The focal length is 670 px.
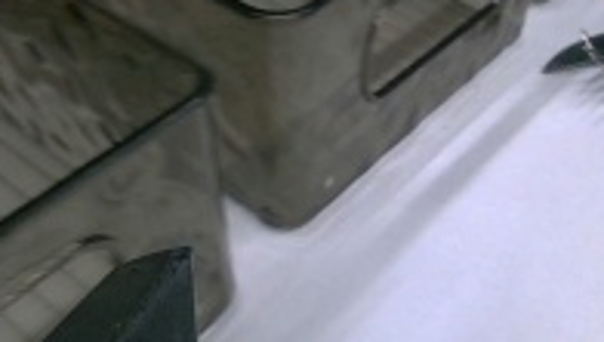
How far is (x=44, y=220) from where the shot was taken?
0.118 meters

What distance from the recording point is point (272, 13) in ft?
0.515

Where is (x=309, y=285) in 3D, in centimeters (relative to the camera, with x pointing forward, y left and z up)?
(19.7, -0.3, -3.4)

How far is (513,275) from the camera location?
0.198 m

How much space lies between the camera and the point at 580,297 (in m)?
0.192

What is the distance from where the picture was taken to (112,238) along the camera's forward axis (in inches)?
5.34

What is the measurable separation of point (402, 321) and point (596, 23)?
18.2 centimetres

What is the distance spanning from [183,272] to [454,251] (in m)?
0.129

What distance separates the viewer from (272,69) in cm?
16.6

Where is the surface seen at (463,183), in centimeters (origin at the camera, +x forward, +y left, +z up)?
(22.5, -5.5, -0.4)

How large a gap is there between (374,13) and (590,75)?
12.8cm

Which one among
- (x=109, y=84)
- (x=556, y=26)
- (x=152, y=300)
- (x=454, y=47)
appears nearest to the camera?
(x=152, y=300)

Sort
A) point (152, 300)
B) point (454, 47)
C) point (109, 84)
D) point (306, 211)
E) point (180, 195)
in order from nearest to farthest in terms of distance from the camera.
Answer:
point (152, 300) < point (180, 195) < point (109, 84) < point (306, 211) < point (454, 47)

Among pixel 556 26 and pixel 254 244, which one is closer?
pixel 254 244

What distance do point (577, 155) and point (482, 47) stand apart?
54mm

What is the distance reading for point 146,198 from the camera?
0.454 ft

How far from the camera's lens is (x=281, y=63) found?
16.5 cm

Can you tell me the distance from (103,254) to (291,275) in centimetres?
7.5

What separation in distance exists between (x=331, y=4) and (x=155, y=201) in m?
0.063

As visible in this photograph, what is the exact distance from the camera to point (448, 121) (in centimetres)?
24.7

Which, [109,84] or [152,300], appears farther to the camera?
[109,84]

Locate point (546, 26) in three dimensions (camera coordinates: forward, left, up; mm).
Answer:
(290, -106, 62)
